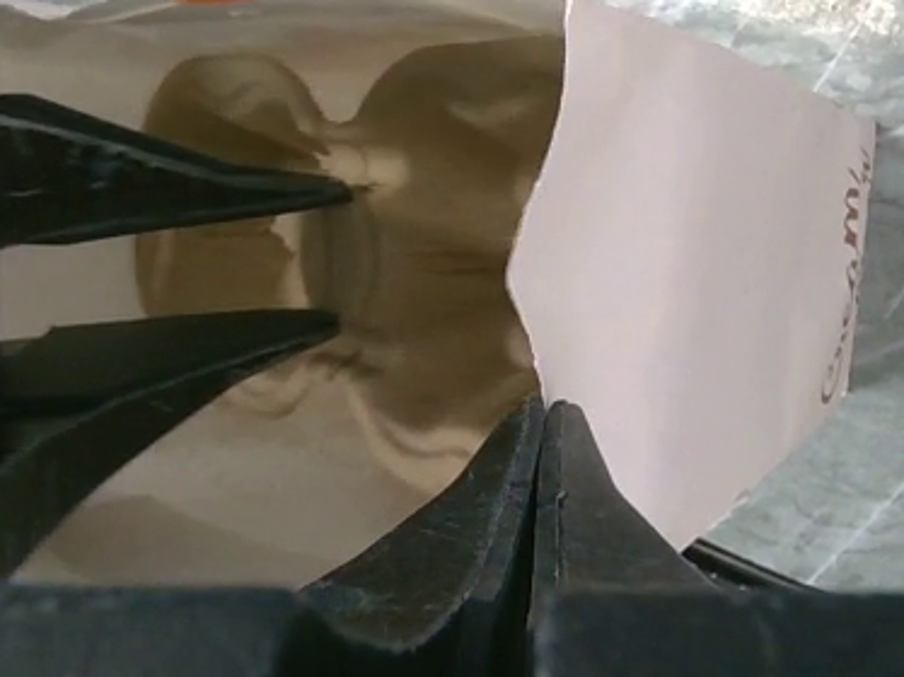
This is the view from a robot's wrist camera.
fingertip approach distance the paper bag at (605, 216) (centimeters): 2.9
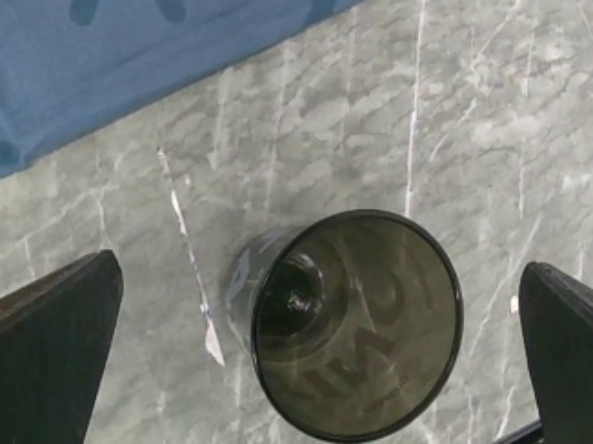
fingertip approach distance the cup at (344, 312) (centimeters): 9.1
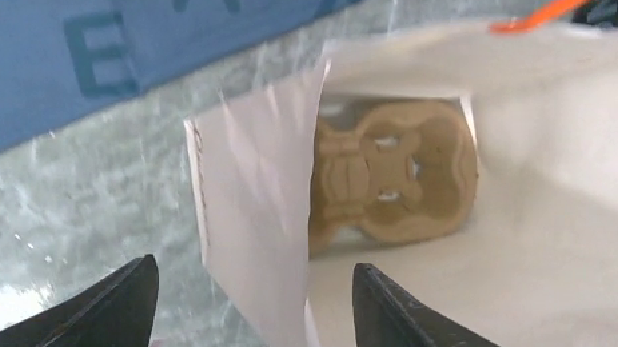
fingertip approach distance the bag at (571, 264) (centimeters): 8.2
